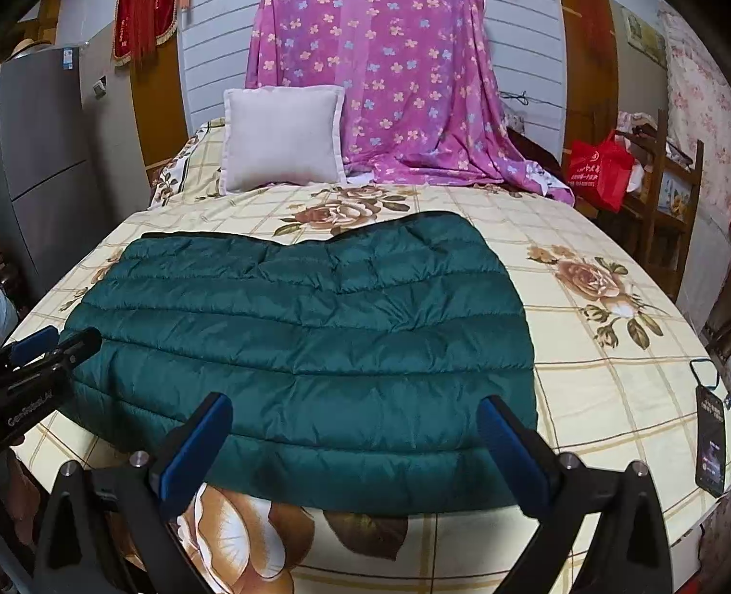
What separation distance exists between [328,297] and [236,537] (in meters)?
0.194

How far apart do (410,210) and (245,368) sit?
0.521m

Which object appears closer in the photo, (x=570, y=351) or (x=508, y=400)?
(x=508, y=400)

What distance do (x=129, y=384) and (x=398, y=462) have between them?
18.2cm

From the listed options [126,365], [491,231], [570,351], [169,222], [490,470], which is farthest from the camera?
[169,222]

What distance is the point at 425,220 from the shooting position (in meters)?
0.287

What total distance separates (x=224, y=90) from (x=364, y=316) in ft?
4.490

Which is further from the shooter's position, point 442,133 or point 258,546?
point 442,133

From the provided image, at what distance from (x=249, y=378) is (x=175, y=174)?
1.115 metres

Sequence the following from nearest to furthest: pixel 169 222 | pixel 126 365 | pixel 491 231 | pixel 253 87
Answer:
pixel 126 365
pixel 491 231
pixel 169 222
pixel 253 87

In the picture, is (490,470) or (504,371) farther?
(504,371)

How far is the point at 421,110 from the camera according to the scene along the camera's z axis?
2.995 ft

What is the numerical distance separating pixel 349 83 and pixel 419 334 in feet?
3.417

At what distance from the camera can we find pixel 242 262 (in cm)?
25.1

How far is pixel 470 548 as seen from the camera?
0.435 feet

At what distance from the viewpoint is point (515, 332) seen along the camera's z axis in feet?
0.609

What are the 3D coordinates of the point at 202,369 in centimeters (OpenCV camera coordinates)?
(-10.0, 4.4, 15.7)

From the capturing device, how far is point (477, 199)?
67.8cm

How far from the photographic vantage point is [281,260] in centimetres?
26.1

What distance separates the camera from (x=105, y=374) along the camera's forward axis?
0.498 ft

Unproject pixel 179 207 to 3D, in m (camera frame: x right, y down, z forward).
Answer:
(-0.580, -0.292, 0.763)

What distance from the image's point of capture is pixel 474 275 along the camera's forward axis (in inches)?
8.92

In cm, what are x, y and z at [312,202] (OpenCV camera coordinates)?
(-12.4, -22.4, 66.5)
